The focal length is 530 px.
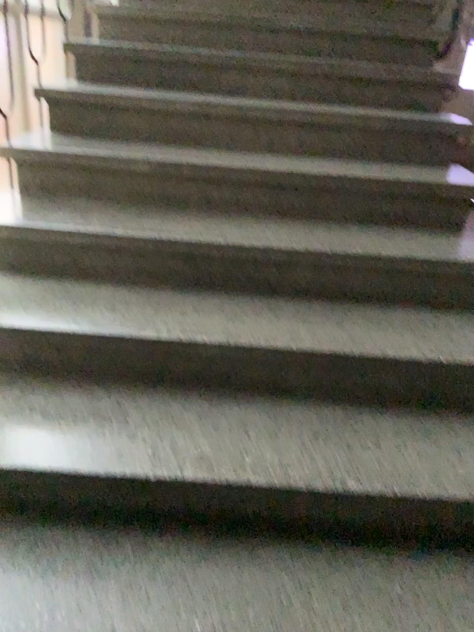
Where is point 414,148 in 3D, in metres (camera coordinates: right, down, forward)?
(0.67, -0.60, 1.98)

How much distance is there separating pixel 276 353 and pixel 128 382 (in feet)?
1.28

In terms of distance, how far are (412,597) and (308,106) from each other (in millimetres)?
1605

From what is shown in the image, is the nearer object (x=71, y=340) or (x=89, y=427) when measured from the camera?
(x=89, y=427)

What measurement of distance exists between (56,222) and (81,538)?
35.4 inches

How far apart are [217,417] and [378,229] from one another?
887 mm

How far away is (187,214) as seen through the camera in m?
1.71

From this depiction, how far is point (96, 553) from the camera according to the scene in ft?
3.60

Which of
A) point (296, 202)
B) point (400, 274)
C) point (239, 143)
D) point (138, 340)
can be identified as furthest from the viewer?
point (239, 143)

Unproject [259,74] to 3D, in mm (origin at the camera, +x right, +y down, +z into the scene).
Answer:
(96, -981, 2201)

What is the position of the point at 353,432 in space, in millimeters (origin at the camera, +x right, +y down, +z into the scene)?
(282, 296, 1271)

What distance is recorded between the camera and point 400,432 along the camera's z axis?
4.20ft

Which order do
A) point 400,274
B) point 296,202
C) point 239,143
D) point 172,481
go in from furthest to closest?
point 239,143 → point 296,202 → point 400,274 → point 172,481

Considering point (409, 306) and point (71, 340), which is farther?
point (409, 306)

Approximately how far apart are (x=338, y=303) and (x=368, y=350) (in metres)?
0.26

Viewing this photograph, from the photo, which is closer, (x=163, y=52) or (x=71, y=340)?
(x=71, y=340)

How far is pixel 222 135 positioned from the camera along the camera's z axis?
1.96 meters

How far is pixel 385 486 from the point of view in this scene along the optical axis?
113 cm

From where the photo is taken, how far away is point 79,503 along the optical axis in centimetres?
117

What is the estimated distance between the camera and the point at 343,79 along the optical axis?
2184mm

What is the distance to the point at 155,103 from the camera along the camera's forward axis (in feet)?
6.48

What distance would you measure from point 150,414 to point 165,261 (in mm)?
510

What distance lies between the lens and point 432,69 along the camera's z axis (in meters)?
2.22
